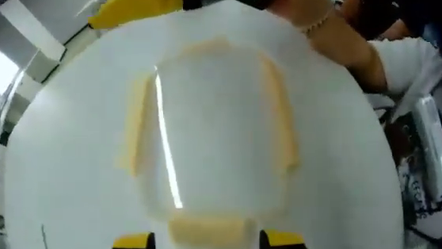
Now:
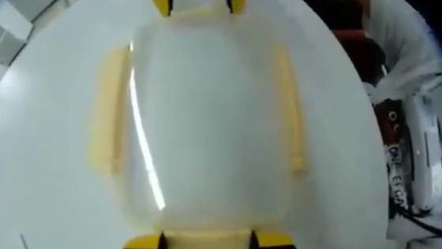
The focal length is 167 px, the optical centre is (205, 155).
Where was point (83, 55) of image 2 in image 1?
[119, 79]
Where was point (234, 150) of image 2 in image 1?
[237, 152]
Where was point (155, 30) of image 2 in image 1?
[177, 61]
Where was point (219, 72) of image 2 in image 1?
[227, 93]
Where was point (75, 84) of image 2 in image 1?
[113, 102]
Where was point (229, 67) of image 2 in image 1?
[234, 88]
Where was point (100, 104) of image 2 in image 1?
[133, 118]
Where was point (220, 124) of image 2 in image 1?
[226, 132]
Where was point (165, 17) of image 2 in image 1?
[185, 50]
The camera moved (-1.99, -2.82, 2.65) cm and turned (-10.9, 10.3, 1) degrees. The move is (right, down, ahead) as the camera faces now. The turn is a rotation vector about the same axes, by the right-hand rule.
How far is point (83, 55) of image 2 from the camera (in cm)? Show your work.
In image 1: (119, 79)
Lens distortion: too large to triangulate
Estimated depth ≈ 13.6 cm
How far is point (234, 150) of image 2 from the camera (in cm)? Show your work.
In image 1: (237, 152)
Lens distortion: small
With the camera's turn undone = (237, 152) rotated by (10.9, -10.3, -1) degrees = (207, 120)
Shift in y = 120 - 150 = -30 px
Pixels from centre = 120 - 155 = -35 px
Depth = (focal length × move down - pixels from centre × move ahead) / shift = (167 × (-2.82) - (-35) × 2.65) / (-30) = (-470.94 - (-92.75)) / (-30) = -378.19 / (-30) = 12.6 cm
